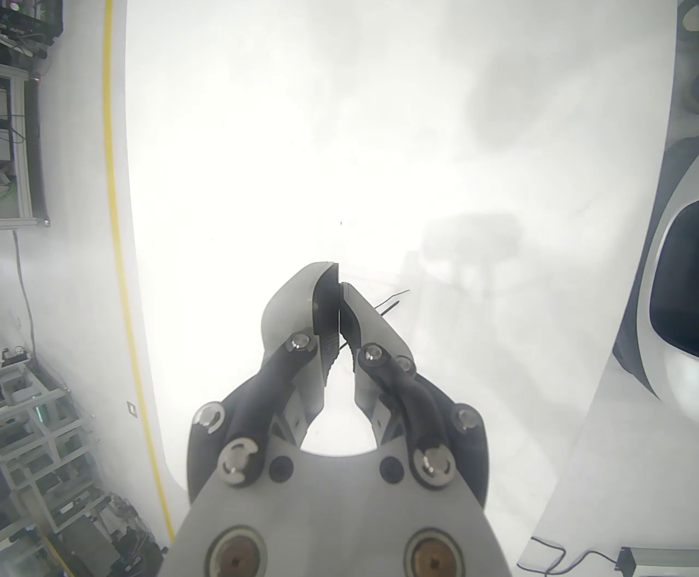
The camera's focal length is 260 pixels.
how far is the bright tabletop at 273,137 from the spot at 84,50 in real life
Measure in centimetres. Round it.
About 241 cm.

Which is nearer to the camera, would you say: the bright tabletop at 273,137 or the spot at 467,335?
The spot at 467,335.

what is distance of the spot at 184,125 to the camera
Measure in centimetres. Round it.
About 32 cm.

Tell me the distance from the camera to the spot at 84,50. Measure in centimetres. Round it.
About 146 cm.

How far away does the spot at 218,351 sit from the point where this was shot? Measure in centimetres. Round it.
About 37 cm.

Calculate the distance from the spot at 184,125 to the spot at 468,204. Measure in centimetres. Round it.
About 35 cm.

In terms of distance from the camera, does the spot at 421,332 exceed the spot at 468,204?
Yes.

